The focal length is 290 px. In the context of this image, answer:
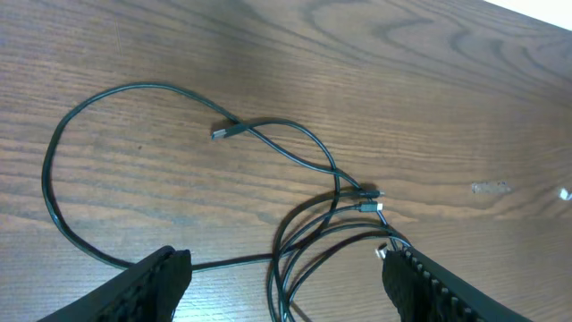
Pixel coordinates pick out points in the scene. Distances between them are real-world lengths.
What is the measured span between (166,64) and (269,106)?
0.358 feet

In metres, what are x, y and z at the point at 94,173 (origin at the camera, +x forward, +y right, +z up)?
(0.249, -0.168, -0.010)

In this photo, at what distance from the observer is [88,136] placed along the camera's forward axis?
25.1 cm

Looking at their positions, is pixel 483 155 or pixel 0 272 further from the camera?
pixel 483 155

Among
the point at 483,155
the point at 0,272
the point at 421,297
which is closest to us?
the point at 421,297

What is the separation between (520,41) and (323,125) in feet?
1.388

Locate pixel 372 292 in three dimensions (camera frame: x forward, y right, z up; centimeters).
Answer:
(33.0, 9.5, -15.0)

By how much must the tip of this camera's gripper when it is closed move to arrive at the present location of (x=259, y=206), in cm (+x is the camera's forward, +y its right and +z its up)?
(20.1, -2.9, -1.2)

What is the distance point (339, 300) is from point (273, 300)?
0.075 meters

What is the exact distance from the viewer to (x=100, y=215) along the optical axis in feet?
0.808

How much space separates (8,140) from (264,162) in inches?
8.39

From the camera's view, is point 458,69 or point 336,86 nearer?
point 336,86

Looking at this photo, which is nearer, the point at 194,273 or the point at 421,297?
the point at 421,297

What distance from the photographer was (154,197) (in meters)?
0.263

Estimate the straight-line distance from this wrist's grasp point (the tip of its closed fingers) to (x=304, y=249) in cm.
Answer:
21.4

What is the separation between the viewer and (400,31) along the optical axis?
15.59 inches

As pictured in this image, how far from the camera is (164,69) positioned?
0.919 ft

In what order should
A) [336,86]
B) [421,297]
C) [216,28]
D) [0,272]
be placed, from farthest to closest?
[336,86]
[216,28]
[0,272]
[421,297]

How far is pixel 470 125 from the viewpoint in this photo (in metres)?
0.422

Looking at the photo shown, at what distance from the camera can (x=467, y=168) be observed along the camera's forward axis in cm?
40.9

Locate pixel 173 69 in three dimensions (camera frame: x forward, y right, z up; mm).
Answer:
(283, -112, 90)

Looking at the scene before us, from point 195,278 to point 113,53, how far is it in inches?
8.71

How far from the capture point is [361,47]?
0.369 m

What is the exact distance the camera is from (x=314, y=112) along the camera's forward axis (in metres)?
0.333

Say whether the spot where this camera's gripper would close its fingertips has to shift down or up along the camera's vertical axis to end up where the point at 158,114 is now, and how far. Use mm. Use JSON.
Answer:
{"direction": "up", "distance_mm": 78}

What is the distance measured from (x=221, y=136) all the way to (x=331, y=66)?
16.0cm

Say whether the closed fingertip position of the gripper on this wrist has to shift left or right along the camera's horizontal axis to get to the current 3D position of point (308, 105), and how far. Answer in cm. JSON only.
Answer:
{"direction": "right", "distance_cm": 2.4}
